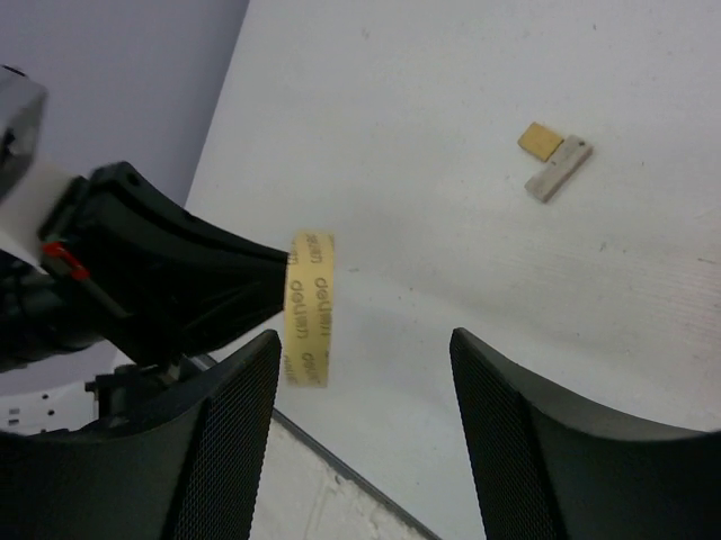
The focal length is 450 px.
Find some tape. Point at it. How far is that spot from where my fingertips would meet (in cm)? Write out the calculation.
Where the fingertips would meet: at (365, 330), depth ~ 14.9 cm
Tape: at (312, 306), depth ~ 17.0 cm
Ahead = object depth - fingertip depth = 17.0 - 14.9 = 2.1 cm
Right of the fingertips ~ -2.0 cm
Down from the fingertips ~ -0.7 cm
Straight-line distance = sqrt(ahead**2 + right**2 + down**2) = sqrt(2.1**2 + (-2.0)**2 + (-0.7)**2) = 3.0 cm
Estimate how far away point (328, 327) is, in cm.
17.1
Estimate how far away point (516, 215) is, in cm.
37.5
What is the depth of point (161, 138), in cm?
72.8
